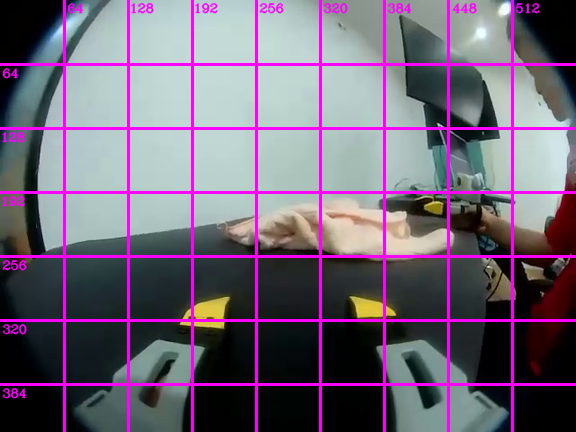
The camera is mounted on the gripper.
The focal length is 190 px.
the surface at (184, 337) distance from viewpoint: 6.3 centimeters
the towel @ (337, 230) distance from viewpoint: 27.7 centimeters
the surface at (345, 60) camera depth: 91.6 centimeters
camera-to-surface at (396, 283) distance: 17.6 centimeters
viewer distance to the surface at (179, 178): 54.6 centimeters
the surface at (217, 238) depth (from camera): 41.6 centimeters
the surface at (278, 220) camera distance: 30.0 centimeters
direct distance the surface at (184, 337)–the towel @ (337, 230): 24.6 centimeters
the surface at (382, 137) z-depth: 118.5 centimeters
